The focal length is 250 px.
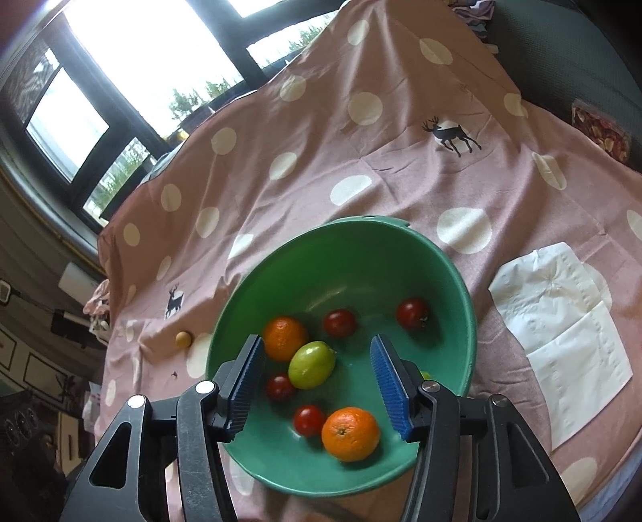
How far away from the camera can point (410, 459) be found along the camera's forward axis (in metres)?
0.084

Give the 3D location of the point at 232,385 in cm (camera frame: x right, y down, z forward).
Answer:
(-3.1, 3.9, 7.8)

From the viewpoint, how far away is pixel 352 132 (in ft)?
1.288

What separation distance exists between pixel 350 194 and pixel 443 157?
0.489ft

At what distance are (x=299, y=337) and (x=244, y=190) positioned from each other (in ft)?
1.166

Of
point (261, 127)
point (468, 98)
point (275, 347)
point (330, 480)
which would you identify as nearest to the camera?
point (330, 480)

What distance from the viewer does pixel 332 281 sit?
0.234 m

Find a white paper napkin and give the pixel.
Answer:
(562, 342)

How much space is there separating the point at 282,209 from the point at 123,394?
1.638ft

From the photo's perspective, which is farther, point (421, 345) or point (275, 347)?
point (275, 347)

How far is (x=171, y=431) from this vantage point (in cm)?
6.1

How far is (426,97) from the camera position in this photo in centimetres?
30.9

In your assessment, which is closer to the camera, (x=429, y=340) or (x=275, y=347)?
(x=429, y=340)

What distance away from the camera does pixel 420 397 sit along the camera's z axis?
2.88 inches

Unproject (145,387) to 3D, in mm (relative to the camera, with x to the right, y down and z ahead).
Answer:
(-301, 193, 315)

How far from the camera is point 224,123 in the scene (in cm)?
46.3

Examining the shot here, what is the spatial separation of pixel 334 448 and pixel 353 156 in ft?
1.348

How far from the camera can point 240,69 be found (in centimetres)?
77.5
